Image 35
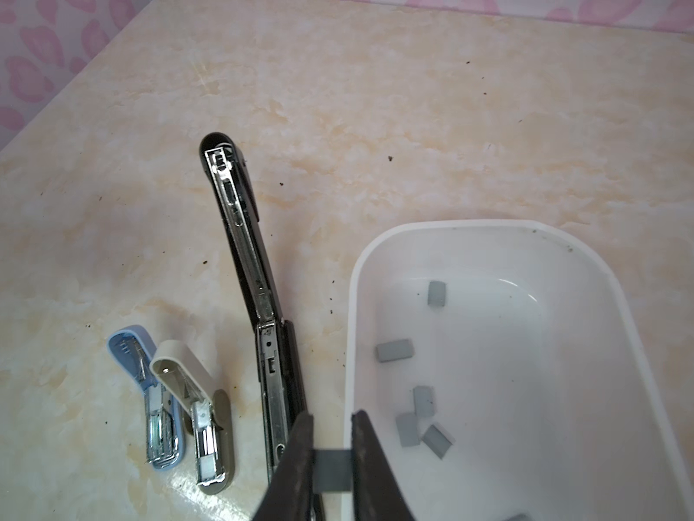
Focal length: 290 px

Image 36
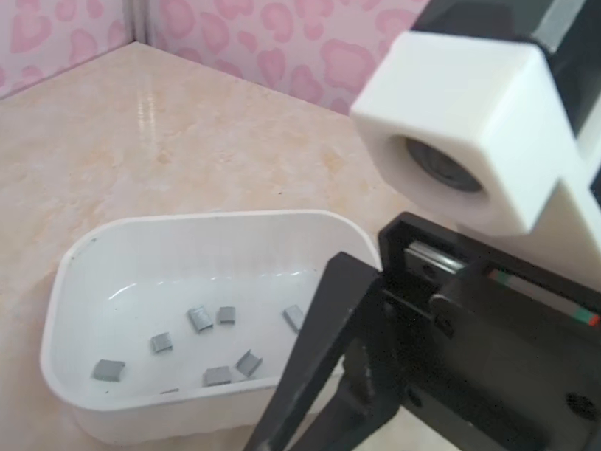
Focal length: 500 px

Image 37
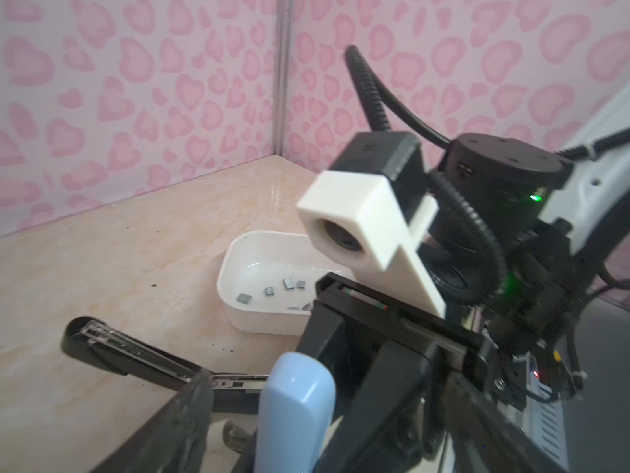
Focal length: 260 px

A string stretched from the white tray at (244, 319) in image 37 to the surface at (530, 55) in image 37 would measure 69.9 centimetres.
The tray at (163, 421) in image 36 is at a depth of 33.0 centimetres.
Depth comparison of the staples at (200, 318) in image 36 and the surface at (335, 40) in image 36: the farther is the surface at (335, 40) in image 36.
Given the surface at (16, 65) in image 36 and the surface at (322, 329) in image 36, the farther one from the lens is the surface at (16, 65) in image 36.
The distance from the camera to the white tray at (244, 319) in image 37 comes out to 35.6 centimetres.
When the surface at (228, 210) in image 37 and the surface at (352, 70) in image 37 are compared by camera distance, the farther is the surface at (228, 210) in image 37.
